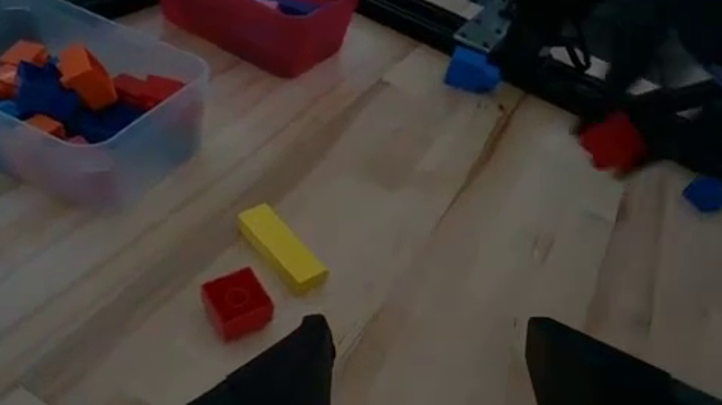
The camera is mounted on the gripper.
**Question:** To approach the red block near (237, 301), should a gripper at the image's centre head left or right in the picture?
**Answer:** Left.

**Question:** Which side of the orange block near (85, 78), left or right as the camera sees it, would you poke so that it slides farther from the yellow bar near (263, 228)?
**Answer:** Right.

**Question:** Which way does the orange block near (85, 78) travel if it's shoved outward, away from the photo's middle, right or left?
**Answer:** Left.

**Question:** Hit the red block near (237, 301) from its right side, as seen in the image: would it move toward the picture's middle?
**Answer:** No.

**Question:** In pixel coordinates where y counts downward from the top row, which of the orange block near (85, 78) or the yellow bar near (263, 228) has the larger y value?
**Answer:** The yellow bar.

